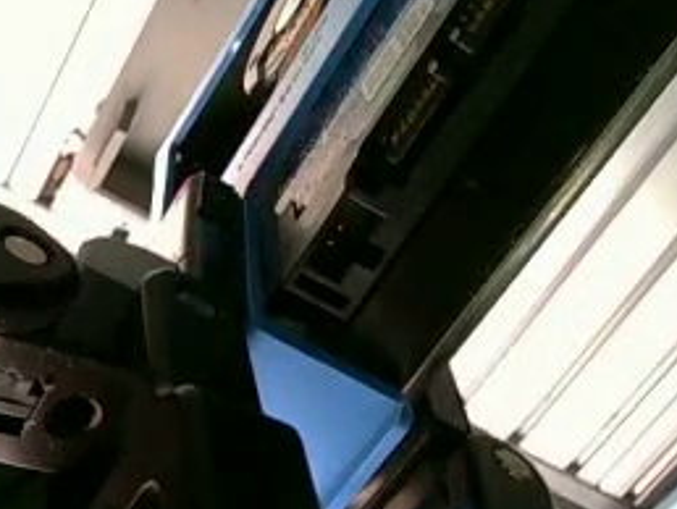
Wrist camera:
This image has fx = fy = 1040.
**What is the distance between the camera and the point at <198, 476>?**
87 mm.

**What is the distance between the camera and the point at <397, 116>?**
133 mm.

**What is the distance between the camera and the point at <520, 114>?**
130 mm.

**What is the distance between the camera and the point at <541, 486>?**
130 mm.

